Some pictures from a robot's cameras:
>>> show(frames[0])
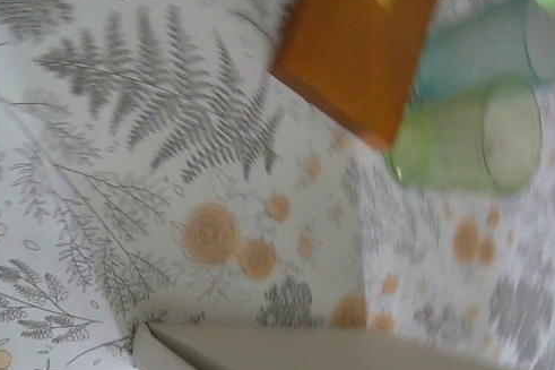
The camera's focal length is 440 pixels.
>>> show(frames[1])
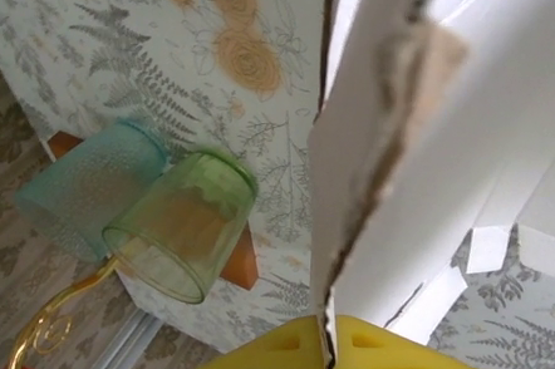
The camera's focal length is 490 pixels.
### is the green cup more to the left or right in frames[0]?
Right.

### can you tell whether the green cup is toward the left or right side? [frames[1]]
Left.

